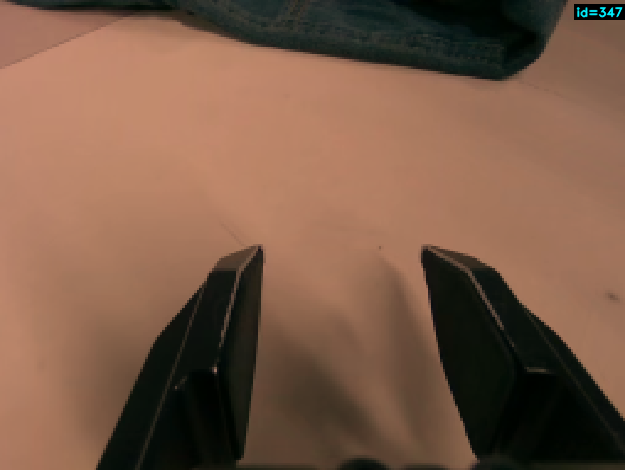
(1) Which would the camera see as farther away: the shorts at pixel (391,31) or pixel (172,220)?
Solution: shorts at pixel (391,31)
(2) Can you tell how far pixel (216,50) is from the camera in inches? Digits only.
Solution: 7.9
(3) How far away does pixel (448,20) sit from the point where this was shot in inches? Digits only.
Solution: 8.0
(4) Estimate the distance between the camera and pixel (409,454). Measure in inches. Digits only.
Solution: 3.7
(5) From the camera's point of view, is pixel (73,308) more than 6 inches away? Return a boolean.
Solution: False
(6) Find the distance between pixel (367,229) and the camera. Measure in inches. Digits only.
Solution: 5.3
